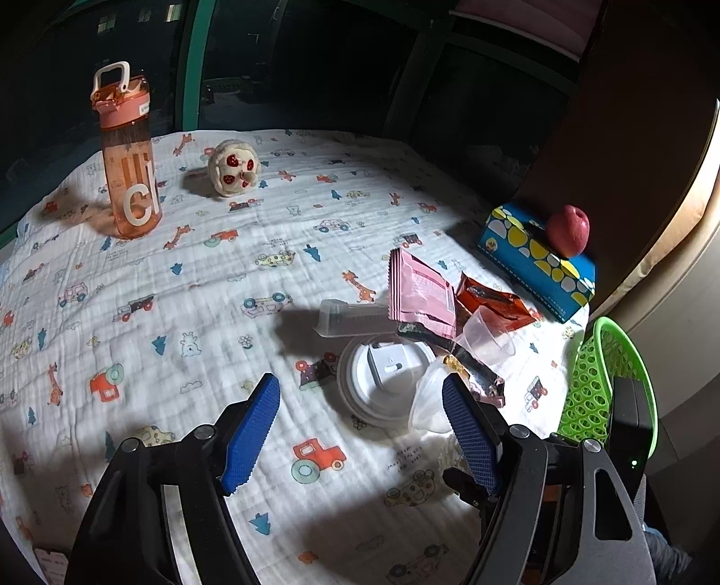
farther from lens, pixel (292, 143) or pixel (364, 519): pixel (292, 143)
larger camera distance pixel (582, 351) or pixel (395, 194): pixel (395, 194)
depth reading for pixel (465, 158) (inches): 26
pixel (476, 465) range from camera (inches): 3
